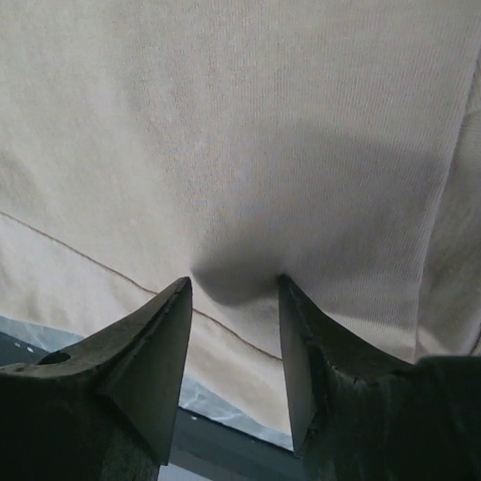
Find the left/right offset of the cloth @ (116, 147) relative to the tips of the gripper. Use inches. Estimate: 1.7 in to the left.
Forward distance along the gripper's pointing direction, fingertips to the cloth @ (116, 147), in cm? That'd be 3.4 cm.
